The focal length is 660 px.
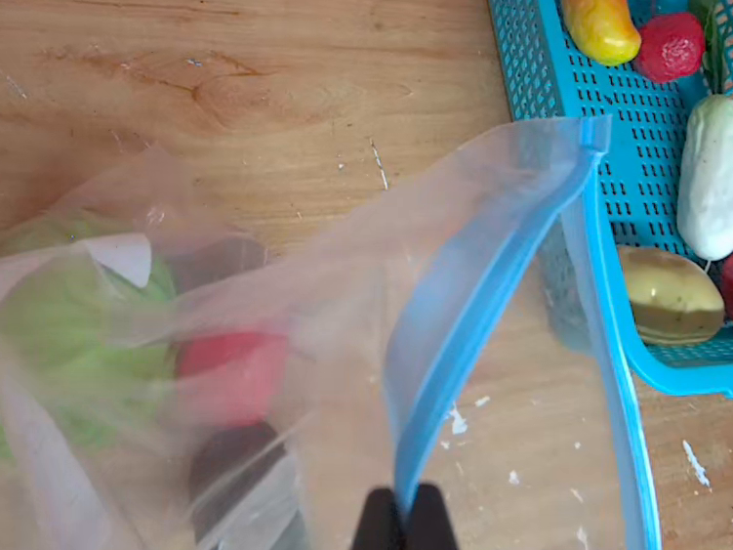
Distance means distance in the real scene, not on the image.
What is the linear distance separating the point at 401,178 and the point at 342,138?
0.157 ft

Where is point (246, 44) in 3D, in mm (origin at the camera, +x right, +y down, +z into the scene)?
(-81, -148, 430)

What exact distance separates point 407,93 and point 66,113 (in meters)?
0.223

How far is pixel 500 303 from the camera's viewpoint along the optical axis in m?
0.114

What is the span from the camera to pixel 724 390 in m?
0.351

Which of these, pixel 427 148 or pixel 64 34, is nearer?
pixel 64 34

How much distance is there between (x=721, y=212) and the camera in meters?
0.464

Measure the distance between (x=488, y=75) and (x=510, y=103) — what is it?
3.2 centimetres

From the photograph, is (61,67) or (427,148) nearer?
(61,67)

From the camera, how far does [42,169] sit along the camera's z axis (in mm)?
372

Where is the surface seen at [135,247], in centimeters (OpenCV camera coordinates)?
(-10.6, -1.5, 31.3)

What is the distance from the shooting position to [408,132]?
45.4cm

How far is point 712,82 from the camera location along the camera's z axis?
51.0 cm

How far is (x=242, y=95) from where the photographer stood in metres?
0.421

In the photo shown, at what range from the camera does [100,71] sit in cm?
39.4

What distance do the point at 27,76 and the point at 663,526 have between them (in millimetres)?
469
